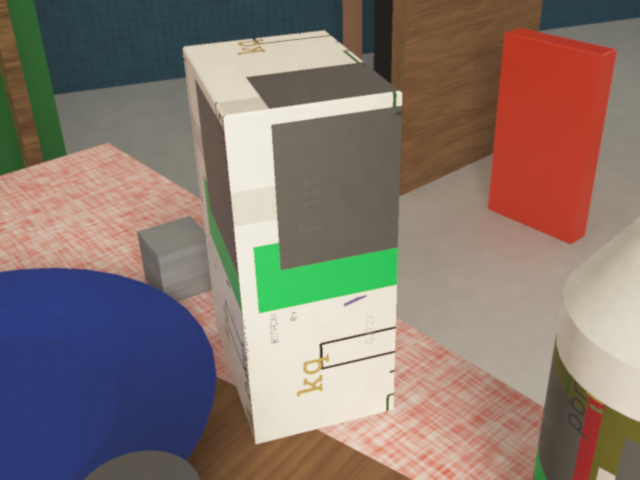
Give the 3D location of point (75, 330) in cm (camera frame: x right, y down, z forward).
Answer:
(-13.3, 4.9, 41.1)

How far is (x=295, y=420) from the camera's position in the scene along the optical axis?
343 mm

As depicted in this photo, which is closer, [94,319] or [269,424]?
[269,424]

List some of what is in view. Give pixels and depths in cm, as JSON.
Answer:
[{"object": "cube", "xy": [176, 258], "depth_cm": 43.0}]

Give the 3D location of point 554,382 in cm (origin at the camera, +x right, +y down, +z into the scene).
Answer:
(7.4, 4.5, 24.0)

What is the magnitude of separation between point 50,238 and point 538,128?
5.926 feet

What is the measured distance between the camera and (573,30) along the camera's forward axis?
404.7 centimetres

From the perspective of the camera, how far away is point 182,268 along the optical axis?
1.426ft

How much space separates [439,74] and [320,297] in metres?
2.140

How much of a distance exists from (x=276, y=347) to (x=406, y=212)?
6.775ft

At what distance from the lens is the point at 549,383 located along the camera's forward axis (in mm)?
248

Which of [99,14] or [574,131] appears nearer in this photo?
[574,131]

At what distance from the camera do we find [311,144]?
27.8cm

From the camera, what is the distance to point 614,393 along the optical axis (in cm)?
21.1

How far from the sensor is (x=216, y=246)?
1.150 ft

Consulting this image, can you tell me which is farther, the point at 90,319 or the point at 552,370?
the point at 90,319

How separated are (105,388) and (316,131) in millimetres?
182

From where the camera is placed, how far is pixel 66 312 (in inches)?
16.54
